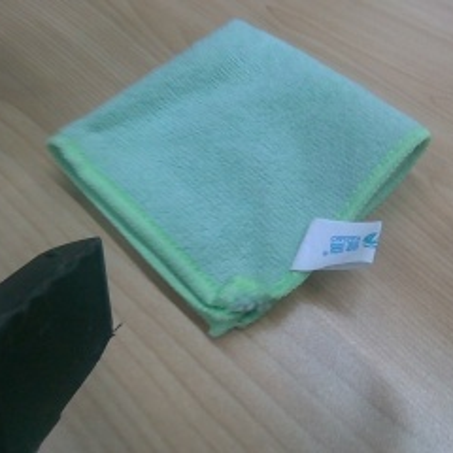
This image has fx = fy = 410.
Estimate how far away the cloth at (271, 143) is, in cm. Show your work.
Physical size ≈ 11.8 cm
Endpoints: (144, 259), (344, 78)
Size in pixels = sqrt((344 - 144)^2 + (259 - 78)^2) = 270 px
Depth = focal length * physical size / size in pixels = 410 * 11.8 / 270 = 17.9 cm
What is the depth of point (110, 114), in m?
0.193
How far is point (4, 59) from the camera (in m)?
0.241
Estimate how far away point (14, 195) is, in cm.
19.1
